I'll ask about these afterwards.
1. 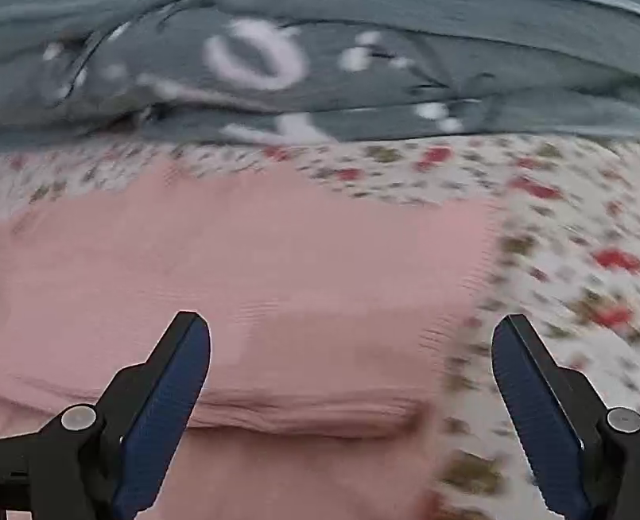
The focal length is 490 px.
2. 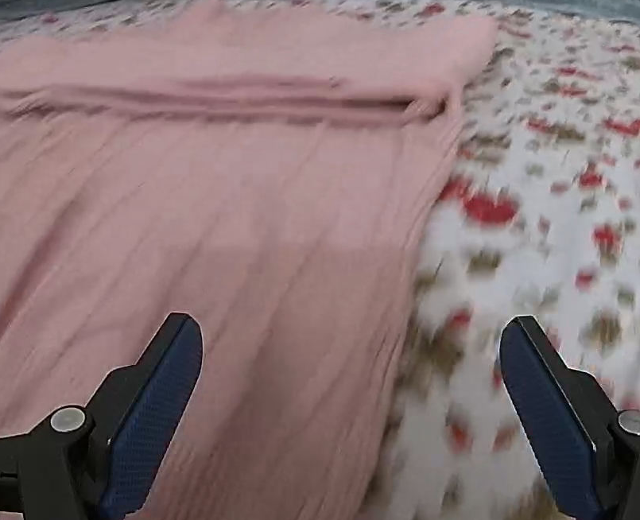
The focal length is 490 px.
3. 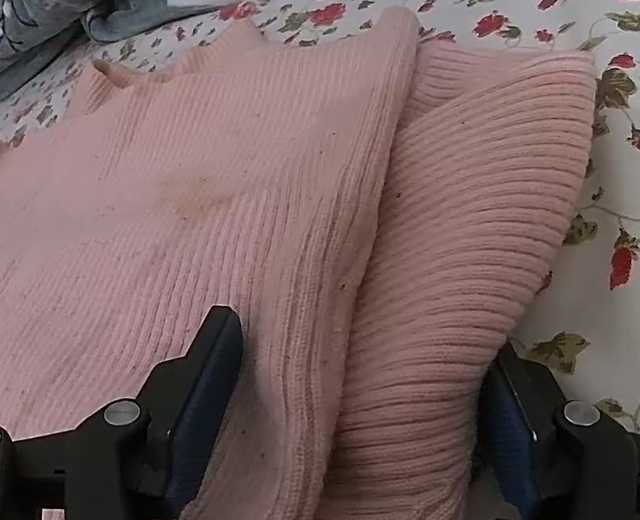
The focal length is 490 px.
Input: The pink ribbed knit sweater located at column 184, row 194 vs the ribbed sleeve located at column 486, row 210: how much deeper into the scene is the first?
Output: 6.9 cm
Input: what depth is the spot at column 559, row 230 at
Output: 9.6 cm
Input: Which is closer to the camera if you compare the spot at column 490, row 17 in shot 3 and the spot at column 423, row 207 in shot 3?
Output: The spot at column 423, row 207 in shot 3
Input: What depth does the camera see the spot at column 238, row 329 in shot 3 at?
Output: 10.6 cm
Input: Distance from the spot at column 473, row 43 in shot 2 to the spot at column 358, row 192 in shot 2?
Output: 15.9 cm
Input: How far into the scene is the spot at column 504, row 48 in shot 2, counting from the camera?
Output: 34.9 cm
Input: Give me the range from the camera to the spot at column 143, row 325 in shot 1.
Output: 24.6 cm
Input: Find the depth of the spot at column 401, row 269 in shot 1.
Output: 25.7 cm
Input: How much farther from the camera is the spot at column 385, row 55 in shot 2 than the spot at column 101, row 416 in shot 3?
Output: 19.8 cm
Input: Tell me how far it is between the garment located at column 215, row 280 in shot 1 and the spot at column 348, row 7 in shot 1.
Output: 26.7 cm
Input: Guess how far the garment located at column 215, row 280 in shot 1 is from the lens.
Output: 27.5 cm
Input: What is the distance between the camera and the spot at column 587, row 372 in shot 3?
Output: 9.2 cm
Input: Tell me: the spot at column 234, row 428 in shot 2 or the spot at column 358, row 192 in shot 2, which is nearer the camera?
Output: The spot at column 234, row 428 in shot 2
